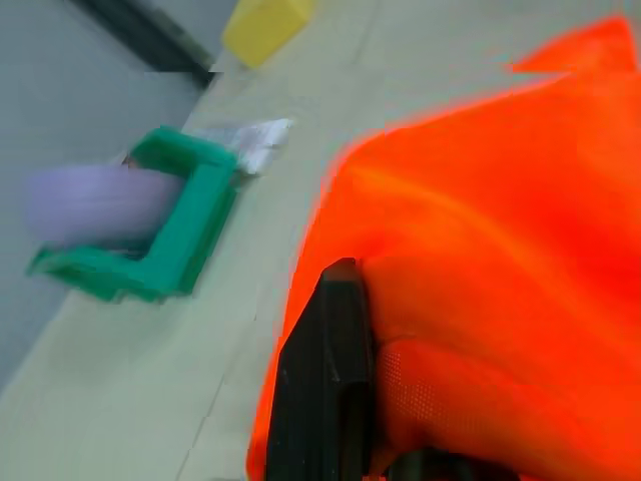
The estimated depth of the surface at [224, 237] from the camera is 325 mm.
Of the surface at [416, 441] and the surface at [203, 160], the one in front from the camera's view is the surface at [416, 441].
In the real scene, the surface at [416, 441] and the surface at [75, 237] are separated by 313 mm, point to point.
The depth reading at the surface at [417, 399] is 61 mm.
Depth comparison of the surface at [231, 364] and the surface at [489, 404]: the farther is the surface at [231, 364].
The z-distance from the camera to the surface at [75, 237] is 297 mm.
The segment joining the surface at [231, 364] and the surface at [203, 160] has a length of 168 mm.
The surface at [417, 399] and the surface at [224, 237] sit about 282 mm from each other.
